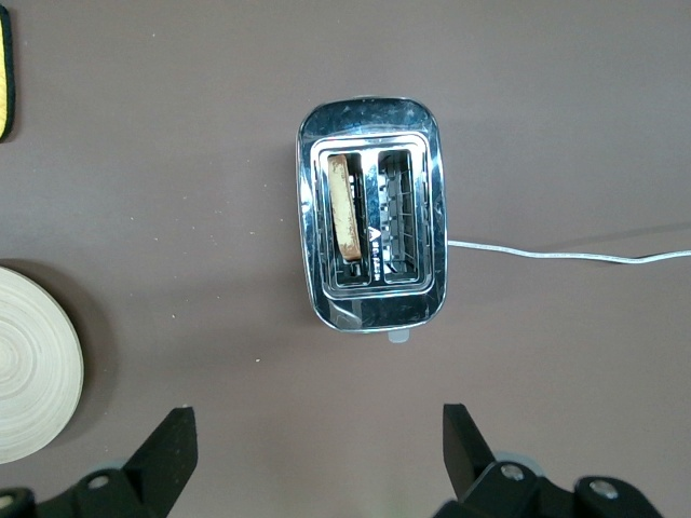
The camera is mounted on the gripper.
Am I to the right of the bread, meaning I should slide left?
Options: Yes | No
No

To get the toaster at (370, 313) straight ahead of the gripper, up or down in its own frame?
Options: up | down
down

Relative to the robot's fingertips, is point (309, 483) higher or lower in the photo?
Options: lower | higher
lower

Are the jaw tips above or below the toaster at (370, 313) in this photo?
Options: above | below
below

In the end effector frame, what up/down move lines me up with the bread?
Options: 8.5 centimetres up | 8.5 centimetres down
8.5 centimetres up

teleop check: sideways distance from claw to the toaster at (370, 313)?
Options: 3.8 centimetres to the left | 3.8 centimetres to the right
3.8 centimetres to the right

